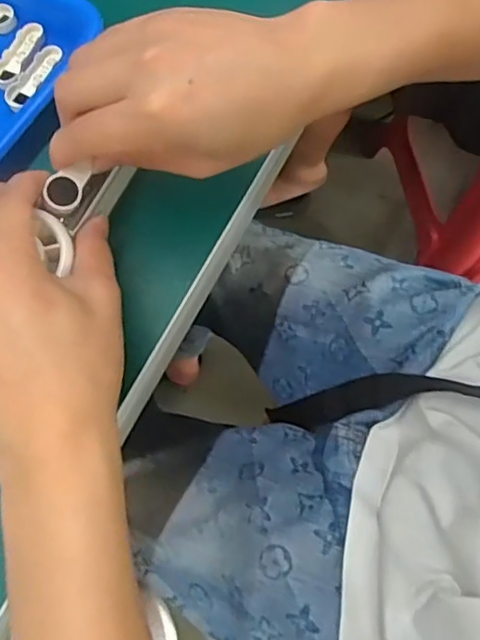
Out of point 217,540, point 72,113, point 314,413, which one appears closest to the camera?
point 72,113

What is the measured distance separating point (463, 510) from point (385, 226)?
772 mm

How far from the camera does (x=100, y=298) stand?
0.821ft

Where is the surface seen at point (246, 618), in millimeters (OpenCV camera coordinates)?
(2, 197, 457)

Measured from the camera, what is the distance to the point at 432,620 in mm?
390

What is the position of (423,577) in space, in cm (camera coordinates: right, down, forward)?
(11.2, 15.2, 41.4)

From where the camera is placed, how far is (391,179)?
113.8 cm

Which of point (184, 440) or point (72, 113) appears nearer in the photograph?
point (72, 113)

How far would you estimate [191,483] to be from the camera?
1.664 ft

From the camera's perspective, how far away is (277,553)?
1.469ft

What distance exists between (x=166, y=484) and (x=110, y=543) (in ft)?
0.967

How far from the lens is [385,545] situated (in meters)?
0.435

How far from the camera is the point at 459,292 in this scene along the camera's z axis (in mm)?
487

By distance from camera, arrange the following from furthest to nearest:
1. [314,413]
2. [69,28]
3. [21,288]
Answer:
[314,413], [69,28], [21,288]

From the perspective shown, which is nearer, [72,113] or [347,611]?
[72,113]

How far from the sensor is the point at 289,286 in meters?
0.519

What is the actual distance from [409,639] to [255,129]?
32.3 centimetres

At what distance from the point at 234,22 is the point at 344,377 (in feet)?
1.083

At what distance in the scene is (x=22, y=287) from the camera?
22.2 centimetres

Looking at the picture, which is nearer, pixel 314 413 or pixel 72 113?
pixel 72 113

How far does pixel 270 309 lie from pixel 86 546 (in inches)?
13.38

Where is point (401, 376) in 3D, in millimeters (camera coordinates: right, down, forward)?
(120, 37, 466)

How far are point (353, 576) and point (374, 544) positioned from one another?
2.4 centimetres
